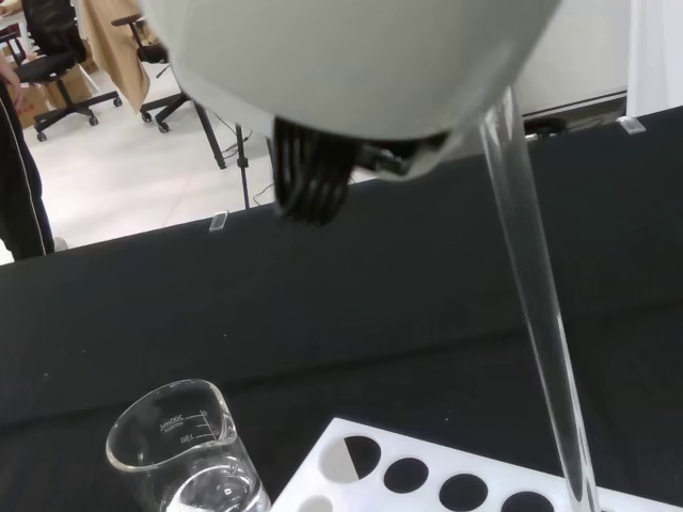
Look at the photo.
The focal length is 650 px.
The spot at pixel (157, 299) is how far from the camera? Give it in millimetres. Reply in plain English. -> The spot at pixel (157, 299) lies at roughly 694 millimetres from the camera.
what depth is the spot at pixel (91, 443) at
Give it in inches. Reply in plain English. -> The distance between the lens and the spot at pixel (91, 443) is 20.5 inches.
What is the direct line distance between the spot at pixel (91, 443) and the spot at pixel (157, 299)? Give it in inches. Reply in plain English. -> From the spot at pixel (91, 443) to the spot at pixel (157, 299) it is 7.9 inches.
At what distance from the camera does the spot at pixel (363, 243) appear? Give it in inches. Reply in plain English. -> The distance from the camera to the spot at pixel (363, 243) is 26.9 inches.
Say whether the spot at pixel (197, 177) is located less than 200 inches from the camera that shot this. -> yes
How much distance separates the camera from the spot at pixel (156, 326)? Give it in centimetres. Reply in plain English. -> The distance from the camera to the spot at pixel (156, 326) is 64.7 centimetres.
